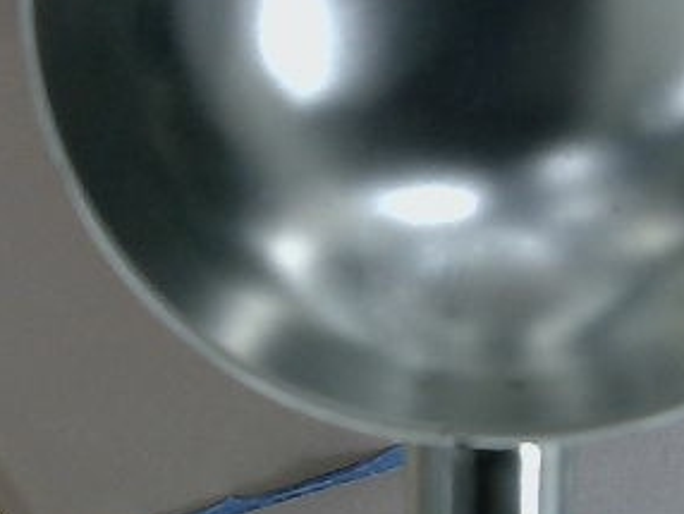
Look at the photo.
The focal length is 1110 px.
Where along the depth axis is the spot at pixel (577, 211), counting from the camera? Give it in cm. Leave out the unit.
10.6
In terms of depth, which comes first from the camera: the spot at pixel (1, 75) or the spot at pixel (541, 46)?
spot at pixel (541, 46)
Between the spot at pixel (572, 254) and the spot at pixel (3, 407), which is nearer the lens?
spot at pixel (572, 254)
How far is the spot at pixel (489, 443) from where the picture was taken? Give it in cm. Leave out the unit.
9.2
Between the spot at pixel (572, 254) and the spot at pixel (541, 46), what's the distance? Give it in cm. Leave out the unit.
2.1
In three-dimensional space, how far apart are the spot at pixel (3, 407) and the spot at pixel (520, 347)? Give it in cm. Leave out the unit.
34.4
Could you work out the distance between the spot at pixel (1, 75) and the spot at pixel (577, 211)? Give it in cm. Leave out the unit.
28.9
